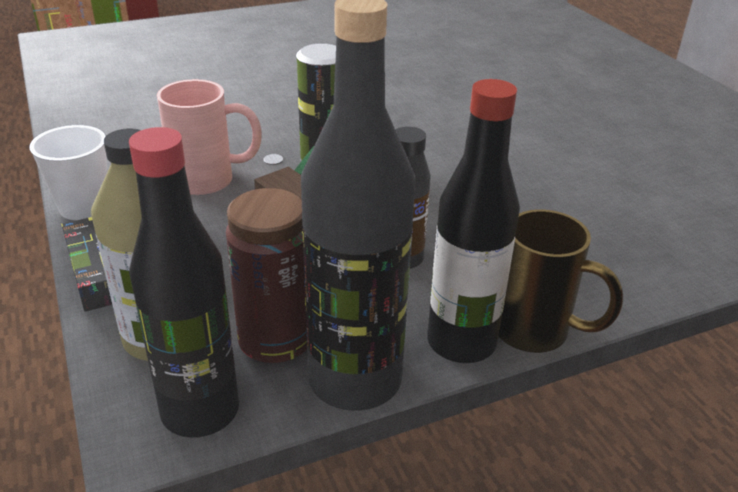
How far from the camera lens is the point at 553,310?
1.977 feet

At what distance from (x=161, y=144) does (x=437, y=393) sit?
29.3 centimetres

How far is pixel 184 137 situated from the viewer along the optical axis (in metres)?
0.78

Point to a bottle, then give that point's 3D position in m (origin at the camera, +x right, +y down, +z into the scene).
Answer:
(476, 233), at (0.078, -0.009, 0.541)

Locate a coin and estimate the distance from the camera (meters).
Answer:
(273, 159), 0.878 meters

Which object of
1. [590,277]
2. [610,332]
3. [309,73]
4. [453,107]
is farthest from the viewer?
[453,107]

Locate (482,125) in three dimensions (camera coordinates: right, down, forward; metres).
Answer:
(0.077, -0.082, 0.508)

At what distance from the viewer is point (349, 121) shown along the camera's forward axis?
0.45 metres

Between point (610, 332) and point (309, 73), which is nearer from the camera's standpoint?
point (610, 332)

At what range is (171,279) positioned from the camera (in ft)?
1.53

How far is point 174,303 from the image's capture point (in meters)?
0.47

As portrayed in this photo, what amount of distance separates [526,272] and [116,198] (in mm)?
314

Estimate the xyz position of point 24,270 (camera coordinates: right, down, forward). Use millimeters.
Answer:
(-954, 69, 2067)

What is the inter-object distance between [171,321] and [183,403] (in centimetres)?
7.8

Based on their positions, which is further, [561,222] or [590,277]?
[590,277]

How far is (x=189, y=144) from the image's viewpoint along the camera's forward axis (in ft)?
2.56

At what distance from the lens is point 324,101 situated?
2.655ft

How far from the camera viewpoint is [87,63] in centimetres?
109.6

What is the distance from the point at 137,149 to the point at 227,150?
392mm
